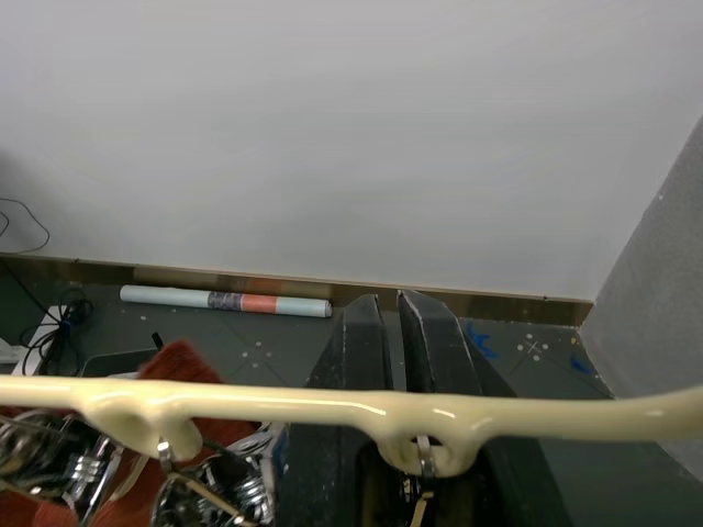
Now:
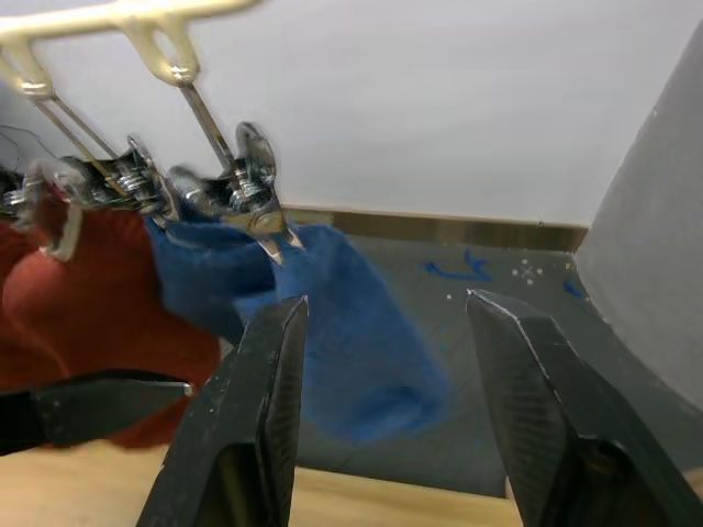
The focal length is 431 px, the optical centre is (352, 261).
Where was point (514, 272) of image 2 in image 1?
[519, 348]
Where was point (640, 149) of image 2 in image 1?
[647, 231]
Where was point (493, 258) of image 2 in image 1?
[497, 332]
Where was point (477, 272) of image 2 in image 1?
[481, 348]
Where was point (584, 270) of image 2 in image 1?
[592, 346]
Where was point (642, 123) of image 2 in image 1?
[647, 206]
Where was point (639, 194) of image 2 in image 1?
[648, 276]
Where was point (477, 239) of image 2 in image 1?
[480, 313]
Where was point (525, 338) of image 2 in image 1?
on the gripper
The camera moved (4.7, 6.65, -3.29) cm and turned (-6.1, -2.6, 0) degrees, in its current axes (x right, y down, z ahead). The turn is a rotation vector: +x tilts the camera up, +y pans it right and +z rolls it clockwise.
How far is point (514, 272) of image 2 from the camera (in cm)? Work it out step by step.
Same point in image 1: (519, 348)
Lens distortion: small
Without the rotation = (519, 348) rotated by (6.1, 2.6, 0) degrees = (539, 302)
Disparity in y = 302 - 272 = 30 px
Pixels from centre = 302 - 261 = 41 px
Depth = (focal length * move down - pixels from centre * move ahead) / disparity = (431 * 6.65 - 41 * (-3.29)) / 30 = (2866.15 - (-134.89)) / 30 = 3001.04 / 30 = 100.0 cm
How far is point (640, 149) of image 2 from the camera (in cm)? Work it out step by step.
Same point in image 1: (647, 231)
Lens distortion: small
Without the rotation = (647, 231) rotated by (6.1, 2.6, 0) degrees = (681, 183)
Disparity in x = 681 - 640 = 41 px
Pixels from centre = 681 - 352 = 329 px
Depth = (focal length * move right - pixels from centre * move ahead) / disparity = (431 * 4.7 - 329 * (-3.29)) / 41 = (2025.7 - (-1082.41)) / 41 = 3108.11 / 41 = 75.8 cm
